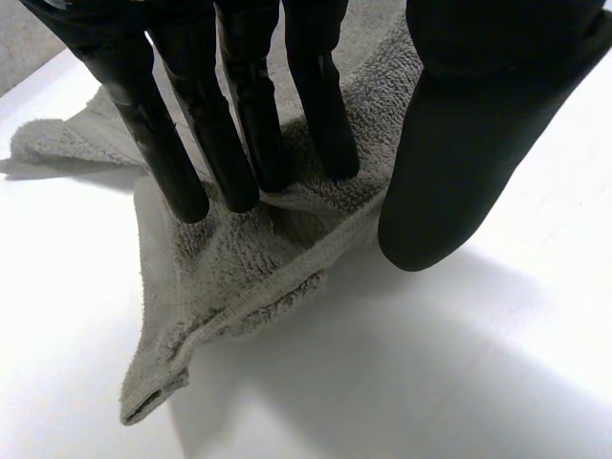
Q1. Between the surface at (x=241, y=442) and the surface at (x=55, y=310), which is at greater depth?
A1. The surface at (x=55, y=310)

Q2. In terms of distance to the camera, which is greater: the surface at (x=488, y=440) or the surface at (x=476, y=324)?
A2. The surface at (x=476, y=324)

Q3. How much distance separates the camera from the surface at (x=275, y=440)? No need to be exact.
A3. 18 cm

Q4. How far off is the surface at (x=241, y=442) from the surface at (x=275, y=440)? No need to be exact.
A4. 2 cm

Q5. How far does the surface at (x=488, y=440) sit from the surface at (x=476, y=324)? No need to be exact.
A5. 5 cm

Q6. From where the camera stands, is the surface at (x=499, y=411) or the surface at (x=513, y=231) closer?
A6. The surface at (x=499, y=411)

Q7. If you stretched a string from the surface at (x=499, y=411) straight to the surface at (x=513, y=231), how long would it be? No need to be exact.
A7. 10 cm

